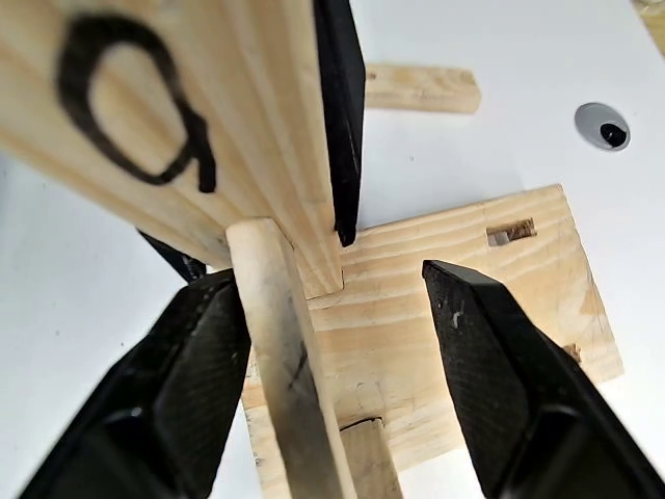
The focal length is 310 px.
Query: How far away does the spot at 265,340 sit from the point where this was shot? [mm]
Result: 74 millimeters
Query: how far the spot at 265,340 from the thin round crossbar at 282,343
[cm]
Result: 0.4 centimeters
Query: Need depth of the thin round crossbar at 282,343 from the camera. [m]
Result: 0.074 meters
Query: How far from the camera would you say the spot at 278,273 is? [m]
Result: 0.075 meters
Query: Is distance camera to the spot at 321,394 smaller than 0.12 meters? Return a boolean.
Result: true
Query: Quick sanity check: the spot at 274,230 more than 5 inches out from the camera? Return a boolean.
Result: false
